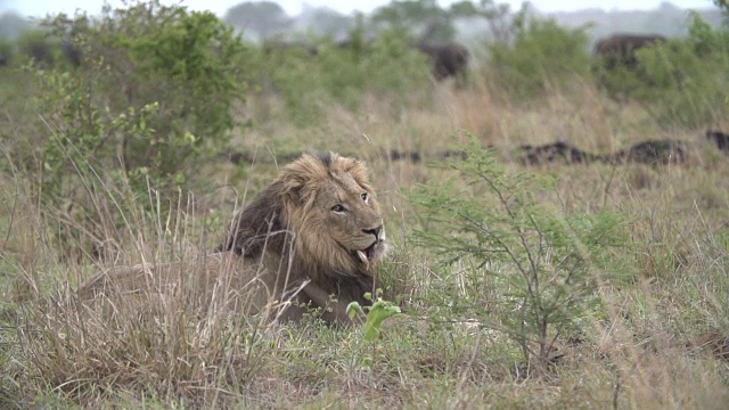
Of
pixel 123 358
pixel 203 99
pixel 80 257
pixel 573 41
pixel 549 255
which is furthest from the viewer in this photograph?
pixel 573 41

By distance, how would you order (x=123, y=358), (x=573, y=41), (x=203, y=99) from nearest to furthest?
1. (x=123, y=358)
2. (x=203, y=99)
3. (x=573, y=41)

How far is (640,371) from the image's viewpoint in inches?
272

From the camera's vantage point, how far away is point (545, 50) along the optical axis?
3111 cm

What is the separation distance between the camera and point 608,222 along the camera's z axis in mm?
7973

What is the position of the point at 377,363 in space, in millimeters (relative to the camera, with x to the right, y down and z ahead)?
(54, 652, 8508)

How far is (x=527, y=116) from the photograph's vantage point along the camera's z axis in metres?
23.2

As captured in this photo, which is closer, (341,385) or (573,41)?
(341,385)

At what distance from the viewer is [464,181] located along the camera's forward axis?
53.6 feet

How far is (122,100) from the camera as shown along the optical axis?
49.7ft

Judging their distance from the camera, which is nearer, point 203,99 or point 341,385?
point 341,385

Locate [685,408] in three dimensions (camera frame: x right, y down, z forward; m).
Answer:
(1.03, 0.66, 6.69)

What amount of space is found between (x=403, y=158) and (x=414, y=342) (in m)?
9.13

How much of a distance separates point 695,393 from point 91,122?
24.7ft

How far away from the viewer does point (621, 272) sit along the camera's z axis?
26.2 ft

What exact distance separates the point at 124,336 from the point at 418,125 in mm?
13811

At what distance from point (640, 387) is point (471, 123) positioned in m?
14.9

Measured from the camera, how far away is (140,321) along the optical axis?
8078mm

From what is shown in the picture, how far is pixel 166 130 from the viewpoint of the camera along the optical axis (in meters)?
15.2

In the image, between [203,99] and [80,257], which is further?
[203,99]

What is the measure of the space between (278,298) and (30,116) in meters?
5.83

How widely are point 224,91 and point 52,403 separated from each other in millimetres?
7853

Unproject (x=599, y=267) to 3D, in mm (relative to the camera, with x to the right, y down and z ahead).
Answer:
(926, 244, 8164)
